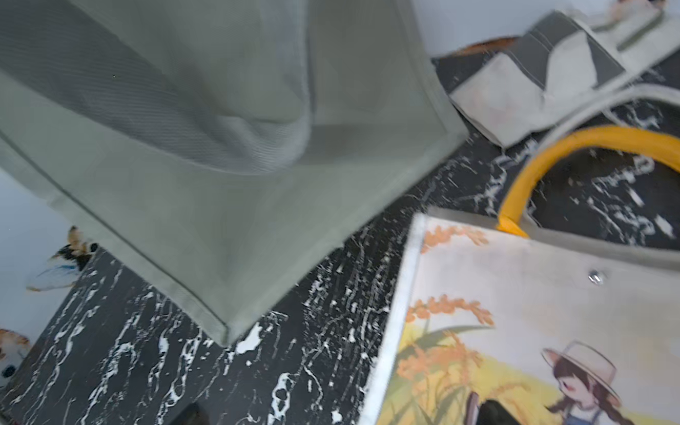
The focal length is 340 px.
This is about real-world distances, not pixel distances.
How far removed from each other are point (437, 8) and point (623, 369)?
0.502 meters

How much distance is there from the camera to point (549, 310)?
10.50 inches

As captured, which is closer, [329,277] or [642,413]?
[642,413]

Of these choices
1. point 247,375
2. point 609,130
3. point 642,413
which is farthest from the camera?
point 247,375

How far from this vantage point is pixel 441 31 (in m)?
0.563

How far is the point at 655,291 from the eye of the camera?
244 mm

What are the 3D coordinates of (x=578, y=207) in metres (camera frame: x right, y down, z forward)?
(0.242, -0.004, 0.347)

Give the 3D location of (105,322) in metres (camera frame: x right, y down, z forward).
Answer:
(-0.395, 0.172, 0.579)

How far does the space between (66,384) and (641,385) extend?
0.722m

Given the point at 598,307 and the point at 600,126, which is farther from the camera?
the point at 600,126

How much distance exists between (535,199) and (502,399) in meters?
0.203

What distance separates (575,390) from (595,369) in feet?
0.066

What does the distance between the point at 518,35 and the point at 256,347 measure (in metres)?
0.559

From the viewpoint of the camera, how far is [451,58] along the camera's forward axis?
0.554 m

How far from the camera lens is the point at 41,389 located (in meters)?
0.557

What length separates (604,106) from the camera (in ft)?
1.265

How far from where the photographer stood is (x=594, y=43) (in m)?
0.414

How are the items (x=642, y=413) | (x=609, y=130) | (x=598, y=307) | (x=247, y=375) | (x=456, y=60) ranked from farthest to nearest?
(x=456, y=60) → (x=247, y=375) → (x=609, y=130) → (x=598, y=307) → (x=642, y=413)

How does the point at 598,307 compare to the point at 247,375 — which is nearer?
the point at 598,307

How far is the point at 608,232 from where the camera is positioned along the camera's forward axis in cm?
32.3

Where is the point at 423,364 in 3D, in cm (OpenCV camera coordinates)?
(7.1, 12.1, 29.1)

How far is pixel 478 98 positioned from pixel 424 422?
0.375m

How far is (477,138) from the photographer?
0.447 m
